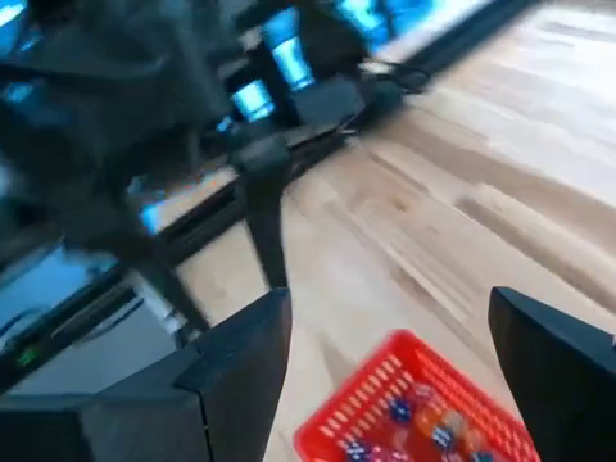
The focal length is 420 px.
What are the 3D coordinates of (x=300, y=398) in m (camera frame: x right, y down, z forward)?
(-0.005, 0.151, 0.379)

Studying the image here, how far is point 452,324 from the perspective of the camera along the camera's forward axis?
35.3 centimetres

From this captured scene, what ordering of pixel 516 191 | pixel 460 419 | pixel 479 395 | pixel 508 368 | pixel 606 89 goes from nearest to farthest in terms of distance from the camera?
pixel 508 368 → pixel 479 395 → pixel 460 419 → pixel 516 191 → pixel 606 89

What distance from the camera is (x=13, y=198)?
169 mm

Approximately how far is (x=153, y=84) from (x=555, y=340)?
0.423 feet

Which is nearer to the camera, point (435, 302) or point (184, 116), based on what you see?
point (184, 116)

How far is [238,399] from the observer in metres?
0.07

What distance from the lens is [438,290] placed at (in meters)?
0.38

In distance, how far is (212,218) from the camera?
623 mm

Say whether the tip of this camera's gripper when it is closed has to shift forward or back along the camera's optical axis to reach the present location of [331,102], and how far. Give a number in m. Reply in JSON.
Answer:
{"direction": "forward", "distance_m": 0.089}

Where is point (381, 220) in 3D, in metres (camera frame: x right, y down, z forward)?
(0.087, -0.013, 0.479)

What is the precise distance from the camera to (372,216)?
1.611 ft

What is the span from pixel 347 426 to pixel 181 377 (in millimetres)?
280

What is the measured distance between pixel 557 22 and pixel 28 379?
0.89 meters

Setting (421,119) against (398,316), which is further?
(421,119)

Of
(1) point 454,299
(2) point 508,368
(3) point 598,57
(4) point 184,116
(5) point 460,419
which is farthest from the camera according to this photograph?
(3) point 598,57

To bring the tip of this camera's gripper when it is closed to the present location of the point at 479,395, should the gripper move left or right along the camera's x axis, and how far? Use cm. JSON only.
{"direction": "right", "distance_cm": 8.4}

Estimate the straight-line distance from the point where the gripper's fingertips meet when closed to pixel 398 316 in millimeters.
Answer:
292

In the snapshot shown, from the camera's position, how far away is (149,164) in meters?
0.17

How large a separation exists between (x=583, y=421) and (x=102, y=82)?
0.15 m

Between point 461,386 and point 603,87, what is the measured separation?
40.4 centimetres

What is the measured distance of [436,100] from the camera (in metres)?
0.58

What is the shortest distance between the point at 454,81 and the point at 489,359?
429 millimetres

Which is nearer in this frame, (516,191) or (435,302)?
(435,302)

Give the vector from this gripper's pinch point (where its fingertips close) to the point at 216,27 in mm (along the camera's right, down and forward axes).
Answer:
(-52, -82, 28)

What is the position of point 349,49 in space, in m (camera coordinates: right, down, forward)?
(0.056, -0.239, 0.545)

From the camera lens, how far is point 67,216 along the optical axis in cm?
17.4
